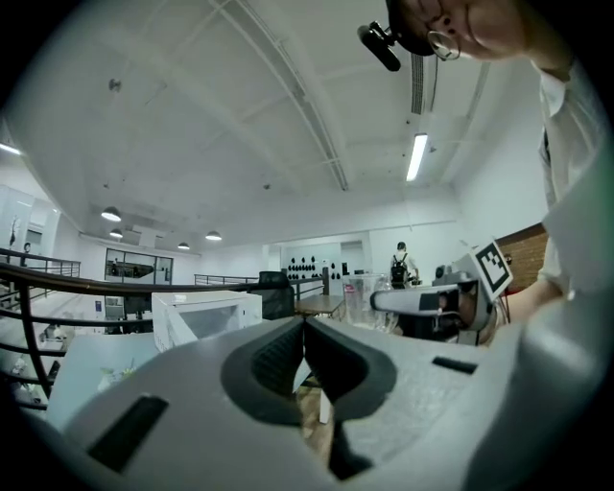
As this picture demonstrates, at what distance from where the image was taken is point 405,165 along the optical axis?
2673 millimetres

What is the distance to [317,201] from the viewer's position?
398.3 cm

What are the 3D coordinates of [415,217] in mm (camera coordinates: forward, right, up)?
(2979, 2646, 671)

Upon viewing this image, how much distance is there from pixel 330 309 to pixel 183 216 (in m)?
5.98

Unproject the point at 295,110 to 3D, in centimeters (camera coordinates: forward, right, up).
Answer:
(176.4, -16.3, 209.1)

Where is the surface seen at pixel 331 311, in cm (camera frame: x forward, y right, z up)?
(138.1, 25.4, -67.6)

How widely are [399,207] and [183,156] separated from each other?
508.1cm

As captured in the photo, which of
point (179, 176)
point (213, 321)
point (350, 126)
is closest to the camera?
point (213, 321)

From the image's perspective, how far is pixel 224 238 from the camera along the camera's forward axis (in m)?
5.16

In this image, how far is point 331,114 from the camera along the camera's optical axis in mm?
1699

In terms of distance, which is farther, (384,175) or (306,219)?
(306,219)

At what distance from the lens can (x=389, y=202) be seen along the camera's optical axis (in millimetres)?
3255

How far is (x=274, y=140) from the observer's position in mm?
2334

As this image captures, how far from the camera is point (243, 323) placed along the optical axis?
0.58 m

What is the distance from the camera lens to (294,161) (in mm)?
2904

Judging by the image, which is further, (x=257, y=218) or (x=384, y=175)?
(x=257, y=218)

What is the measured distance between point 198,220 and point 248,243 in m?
2.48

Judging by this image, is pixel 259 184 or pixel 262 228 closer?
pixel 259 184

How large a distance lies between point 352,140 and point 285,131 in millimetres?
1233

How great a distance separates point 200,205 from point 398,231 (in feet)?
19.34

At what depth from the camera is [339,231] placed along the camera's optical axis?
3682 millimetres

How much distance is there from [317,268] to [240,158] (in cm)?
396.6

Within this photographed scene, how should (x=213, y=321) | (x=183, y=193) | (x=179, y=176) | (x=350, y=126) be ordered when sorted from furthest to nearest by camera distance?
(x=183, y=193) → (x=179, y=176) → (x=350, y=126) → (x=213, y=321)
